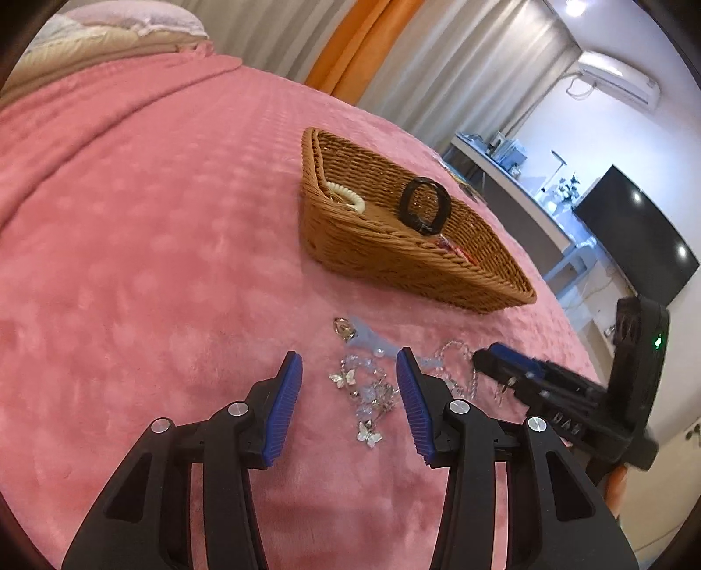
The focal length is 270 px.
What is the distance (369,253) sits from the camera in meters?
0.18

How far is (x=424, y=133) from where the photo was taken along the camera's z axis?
1879 millimetres

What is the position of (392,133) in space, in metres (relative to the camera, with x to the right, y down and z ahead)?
(0.171, -0.640, 0.961)

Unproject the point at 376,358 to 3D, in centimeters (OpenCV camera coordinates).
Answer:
(1.7, 4.4, 17.2)

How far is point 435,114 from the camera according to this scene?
1752 millimetres

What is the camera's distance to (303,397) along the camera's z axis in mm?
131

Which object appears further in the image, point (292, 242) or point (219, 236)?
point (292, 242)

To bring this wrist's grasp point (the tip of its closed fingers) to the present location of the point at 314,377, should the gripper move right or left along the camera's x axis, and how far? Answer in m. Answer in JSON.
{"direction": "left", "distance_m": 0.019}

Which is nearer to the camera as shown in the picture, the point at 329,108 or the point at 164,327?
the point at 164,327

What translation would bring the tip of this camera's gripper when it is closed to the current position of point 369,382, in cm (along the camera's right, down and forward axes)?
(1.2, 2.1, 2.6)

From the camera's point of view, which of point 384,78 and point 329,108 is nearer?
point 329,108

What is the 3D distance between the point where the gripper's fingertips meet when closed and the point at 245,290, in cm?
7.6

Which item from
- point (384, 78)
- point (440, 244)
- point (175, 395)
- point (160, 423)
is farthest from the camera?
point (384, 78)

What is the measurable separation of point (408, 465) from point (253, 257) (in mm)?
165

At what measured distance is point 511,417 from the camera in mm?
202

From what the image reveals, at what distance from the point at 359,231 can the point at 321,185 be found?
0.129ft

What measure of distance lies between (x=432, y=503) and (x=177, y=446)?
13.9 cm

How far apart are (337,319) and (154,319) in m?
0.11

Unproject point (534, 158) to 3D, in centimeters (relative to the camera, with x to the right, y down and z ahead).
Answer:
(157.8, -113.1, 171.2)

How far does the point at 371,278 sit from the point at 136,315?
17.2cm

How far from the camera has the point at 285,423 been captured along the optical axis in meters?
0.09

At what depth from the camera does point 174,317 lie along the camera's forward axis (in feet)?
0.39

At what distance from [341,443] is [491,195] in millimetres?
2328

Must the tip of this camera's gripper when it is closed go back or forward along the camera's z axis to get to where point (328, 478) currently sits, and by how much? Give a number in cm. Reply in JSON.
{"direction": "back", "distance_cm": 2.4}

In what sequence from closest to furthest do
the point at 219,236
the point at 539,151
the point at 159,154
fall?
the point at 219,236
the point at 159,154
the point at 539,151

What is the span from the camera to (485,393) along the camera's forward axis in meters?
0.21

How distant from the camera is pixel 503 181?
1.46 m
